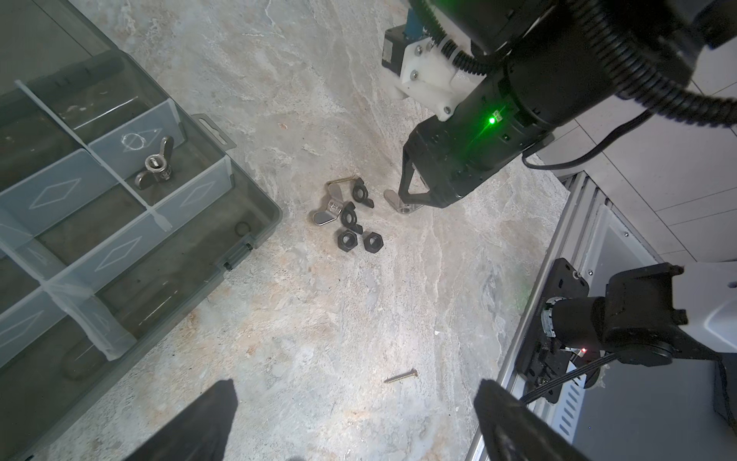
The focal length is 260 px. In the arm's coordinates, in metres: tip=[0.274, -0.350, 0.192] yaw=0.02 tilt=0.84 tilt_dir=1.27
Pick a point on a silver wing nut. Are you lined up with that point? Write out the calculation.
Silver wing nut: pixel (154, 167)
Spot straight below the gripper: (292, 359)
Offset right in the picture ≈ -0.142 m
Offset up in the picture ≈ 0.163 m
Picture right, in the arm's axes = (cos(yaw), sin(yaw)) = (cos(0.02), sin(0.02)) = (1.000, 0.020)
Picture up, in the arm's axes = (-sin(yaw), cos(yaw)) = (-0.020, 1.000)
Move = offset right * picture right + offset up * picture up = -0.142 * (1.000, 0.020) + 0.163 * (-0.020, 1.000) = (-0.145, 0.160) m
Goal = tip + move = (0.274, -0.350) + (-0.145, 0.160) = (0.129, -0.190) m
Distance to move = sqrt((-0.145)^2 + 0.160^2) = 0.216 m
Lined up (within 0.02 m)? 0.216 >= 0.02, so no
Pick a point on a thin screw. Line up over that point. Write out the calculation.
Thin screw: pixel (400, 377)
Spot straight below the gripper: (292, 359)
Offset right in the picture ≈ 0.120 m
Offset up in the picture ≈ -0.021 m
Picture right, in the arm's axes = (cos(yaw), sin(yaw)) = (cos(0.02), sin(0.02)) = (1.000, 0.020)
Picture up, in the arm's axes = (-sin(yaw), cos(yaw)) = (-0.020, 1.000)
Move = offset right * picture right + offset up * picture up = 0.120 * (1.000, 0.020) + (-0.021) * (-0.020, 1.000) = (0.120, -0.019) m
Goal = tip + move = (0.274, -0.350) + (0.120, -0.019) = (0.394, -0.369) m
Distance to move = sqrt(0.120^2 + (-0.019)^2) = 0.121 m
Already lined up (within 0.02 m)? 0.121 >= 0.02, so no
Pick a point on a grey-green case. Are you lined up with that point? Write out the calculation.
Grey-green case: pixel (255, 208)
Spot straight below the gripper: (292, 359)
Offset right in the picture ≈ -0.049 m
Offset up in the picture ≈ 0.141 m
Picture right, in the arm's axes = (cos(yaw), sin(yaw)) = (cos(0.02), sin(0.02)) = (1.000, 0.020)
Picture up, in the arm's axes = (-sin(yaw), cos(yaw)) = (-0.020, 1.000)
Move = offset right * picture right + offset up * picture up = -0.049 * (1.000, 0.020) + 0.141 * (-0.020, 1.000) = (-0.052, 0.140) m
Goal = tip + move = (0.274, -0.350) + (-0.052, 0.140) = (0.222, -0.210) m
Distance to move = sqrt((-0.052)^2 + 0.140^2) = 0.149 m
Lined up (within 0.02 m)? 0.149 >= 0.02, so no
